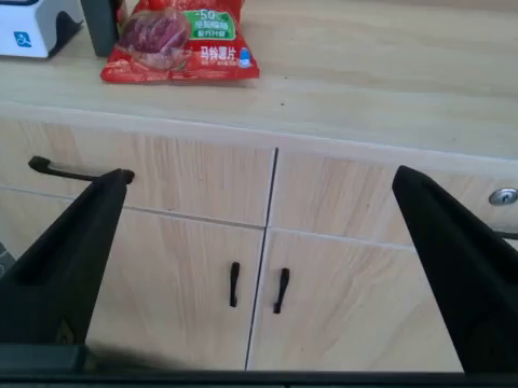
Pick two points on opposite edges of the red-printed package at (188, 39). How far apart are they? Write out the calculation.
Physical span ≈ 13.9 cm
Opposite edges: (118, 42), (243, 38)
Span in pixels = √((243 − 118)² + (42 − 38)²) = 125 px
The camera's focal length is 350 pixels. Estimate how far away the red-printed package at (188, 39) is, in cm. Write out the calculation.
Depth = focal length × physical span ÷ span in pixels = 350 × 13.9 ÷ 125 = 38.9 cm
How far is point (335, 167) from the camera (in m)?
0.364
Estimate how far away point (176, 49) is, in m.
0.380
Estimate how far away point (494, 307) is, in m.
0.074
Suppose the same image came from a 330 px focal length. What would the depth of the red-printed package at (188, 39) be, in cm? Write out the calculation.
Depth = focal length × physical span ÷ span in pixels = 330 × 13.9 ÷ 125 = 36.7 cm
